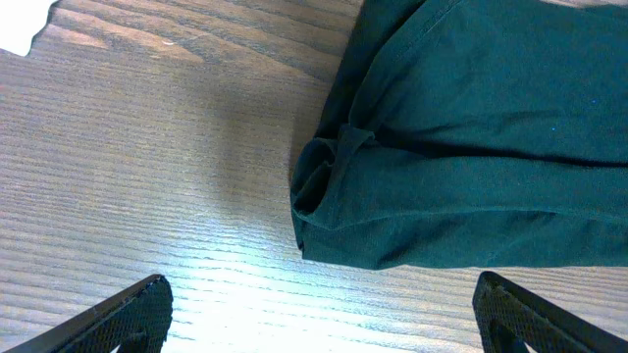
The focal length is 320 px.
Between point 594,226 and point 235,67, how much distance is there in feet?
0.928

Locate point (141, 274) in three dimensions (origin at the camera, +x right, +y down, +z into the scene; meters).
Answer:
(-0.110, 0.061, 0.199)

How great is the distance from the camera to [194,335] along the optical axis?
0.663 feet

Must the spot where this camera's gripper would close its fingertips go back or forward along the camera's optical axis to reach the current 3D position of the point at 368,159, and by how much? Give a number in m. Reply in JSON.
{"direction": "forward", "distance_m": 0.109}

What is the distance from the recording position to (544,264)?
0.228 metres

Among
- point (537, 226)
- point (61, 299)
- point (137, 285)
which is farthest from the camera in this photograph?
point (537, 226)

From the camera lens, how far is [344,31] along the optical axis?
0.726ft

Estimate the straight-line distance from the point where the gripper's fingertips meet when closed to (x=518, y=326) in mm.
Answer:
53

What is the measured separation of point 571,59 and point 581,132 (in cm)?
5.6

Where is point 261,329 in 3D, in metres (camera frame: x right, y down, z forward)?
(-0.036, 0.100, 0.207)

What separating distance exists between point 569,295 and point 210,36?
1.040 ft

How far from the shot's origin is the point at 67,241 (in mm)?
195

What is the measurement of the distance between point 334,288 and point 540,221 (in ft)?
0.510

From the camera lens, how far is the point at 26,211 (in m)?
0.193

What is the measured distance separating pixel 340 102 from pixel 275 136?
1.94 inches

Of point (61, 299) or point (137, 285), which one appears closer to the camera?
point (137, 285)

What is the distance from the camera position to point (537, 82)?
0.772 ft

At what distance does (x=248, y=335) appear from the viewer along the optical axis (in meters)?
0.206

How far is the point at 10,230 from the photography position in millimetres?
191

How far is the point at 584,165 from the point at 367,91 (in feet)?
0.577

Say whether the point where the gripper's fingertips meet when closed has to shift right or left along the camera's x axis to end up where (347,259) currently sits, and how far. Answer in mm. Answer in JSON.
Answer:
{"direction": "right", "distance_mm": 21}

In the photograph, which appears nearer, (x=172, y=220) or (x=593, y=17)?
(x=172, y=220)

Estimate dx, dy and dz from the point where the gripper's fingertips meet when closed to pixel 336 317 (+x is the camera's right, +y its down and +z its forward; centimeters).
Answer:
(1.4, 6.0, 11.8)

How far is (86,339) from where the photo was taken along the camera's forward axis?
0.062 meters

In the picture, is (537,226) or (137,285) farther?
(537,226)

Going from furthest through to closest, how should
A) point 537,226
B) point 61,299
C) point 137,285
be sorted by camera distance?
point 537,226, point 61,299, point 137,285

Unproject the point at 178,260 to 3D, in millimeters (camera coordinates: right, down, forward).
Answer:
(-88, 53, 202)
